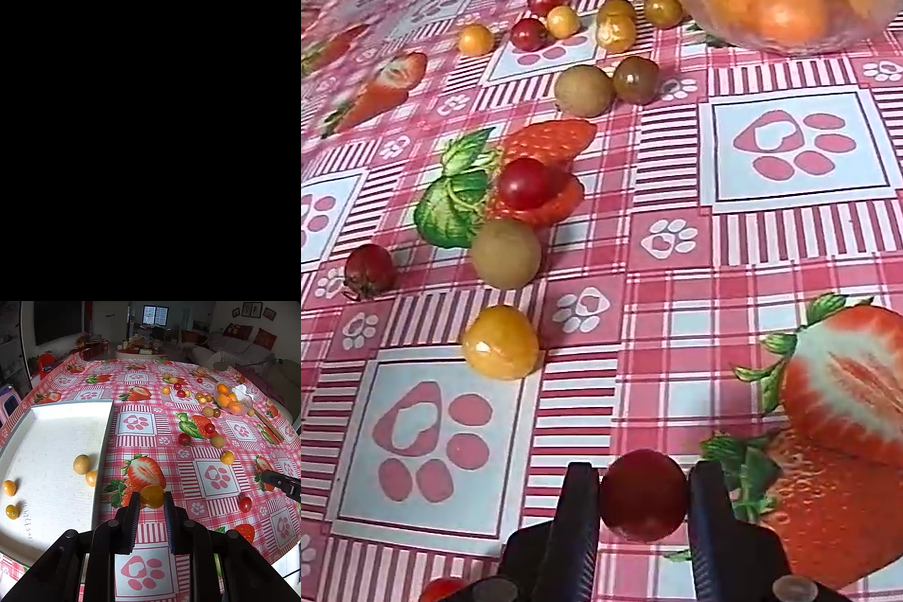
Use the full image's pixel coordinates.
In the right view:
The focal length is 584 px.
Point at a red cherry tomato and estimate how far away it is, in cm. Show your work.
Location: (644, 495)
Edges: (644, 449), (644, 542)
Apparent size = 542 - 449 = 93 px
Physical size: about 2.0 cm
Distance = focal length * physical size / apparent size = 584 * 2.0 / 93 = 12.6 cm
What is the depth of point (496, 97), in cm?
28.7
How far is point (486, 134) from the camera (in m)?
0.270
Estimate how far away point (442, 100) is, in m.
0.305
